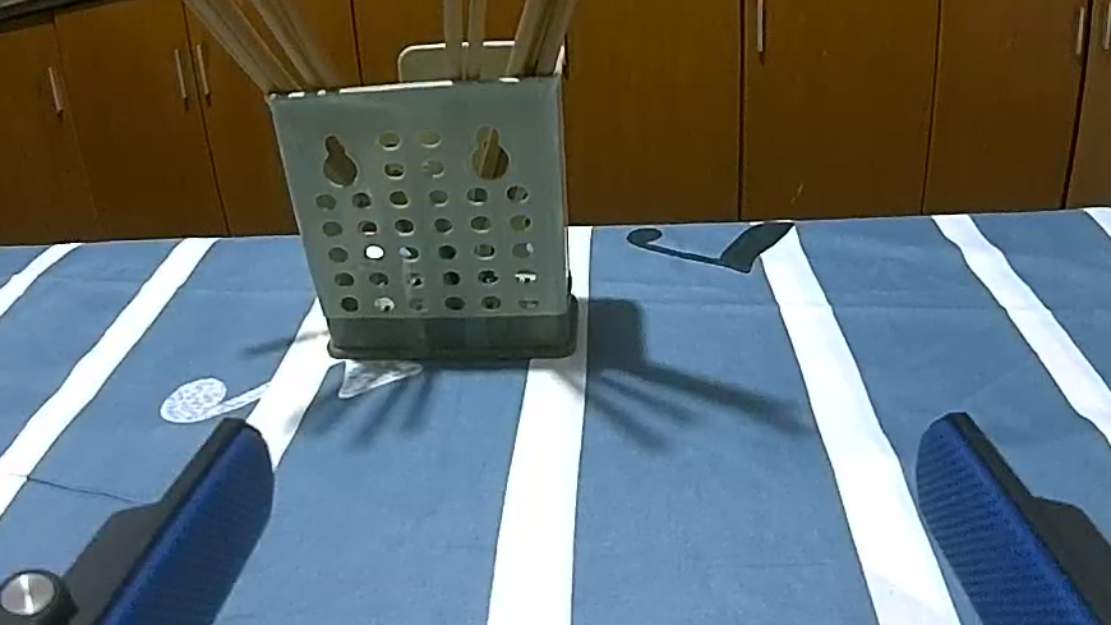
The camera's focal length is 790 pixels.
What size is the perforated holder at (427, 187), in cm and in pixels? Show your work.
Actual size ≈ 16.0 cm
Edge pixels: (412, 46), (431, 357)
Size in pixels = √((431 − 412)² + (357 − 46)²) = 312 px
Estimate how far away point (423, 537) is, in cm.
28.3
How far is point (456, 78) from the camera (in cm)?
33.8
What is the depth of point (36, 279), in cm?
47.2
